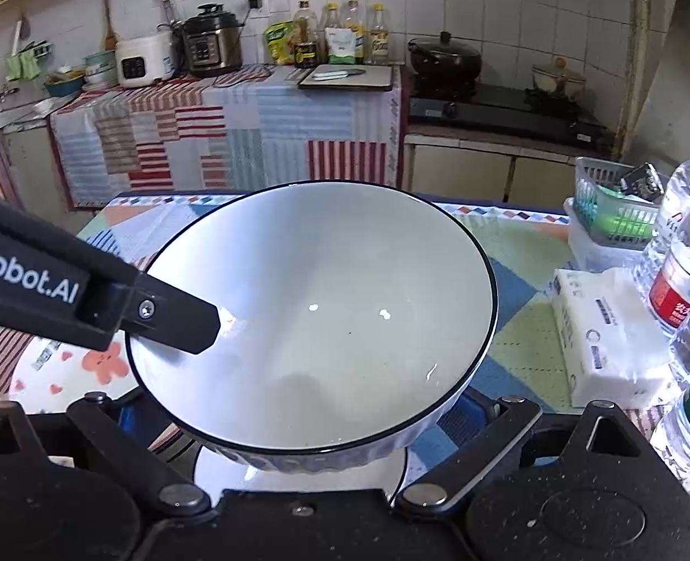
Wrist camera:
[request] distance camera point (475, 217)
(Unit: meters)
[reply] 0.550
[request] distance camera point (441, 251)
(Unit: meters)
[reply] 0.136
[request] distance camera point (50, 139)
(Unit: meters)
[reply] 1.292
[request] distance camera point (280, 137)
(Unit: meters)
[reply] 1.253
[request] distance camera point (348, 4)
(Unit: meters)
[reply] 1.298
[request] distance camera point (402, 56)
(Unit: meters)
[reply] 1.414
